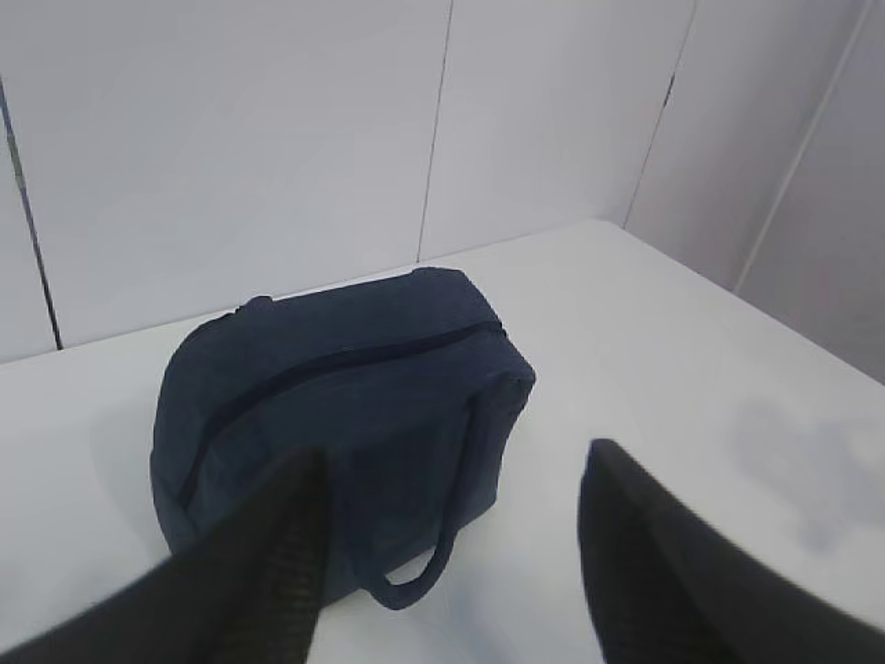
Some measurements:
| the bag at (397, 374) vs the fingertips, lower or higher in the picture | Higher. |
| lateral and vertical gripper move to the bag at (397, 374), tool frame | It's 0.026 m left and 0.077 m down in the gripper's frame. |
